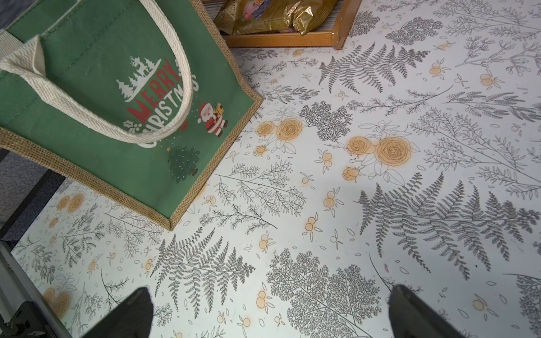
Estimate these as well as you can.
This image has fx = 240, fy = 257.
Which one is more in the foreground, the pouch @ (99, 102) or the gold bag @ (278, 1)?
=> pouch
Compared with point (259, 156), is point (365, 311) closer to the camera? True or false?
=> True.
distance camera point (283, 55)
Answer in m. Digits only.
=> 0.455
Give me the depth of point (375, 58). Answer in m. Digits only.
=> 0.373
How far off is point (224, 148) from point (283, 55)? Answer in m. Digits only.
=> 0.207
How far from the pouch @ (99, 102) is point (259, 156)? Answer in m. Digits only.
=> 0.207
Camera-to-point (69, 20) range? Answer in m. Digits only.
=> 0.204
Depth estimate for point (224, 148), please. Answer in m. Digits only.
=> 0.392
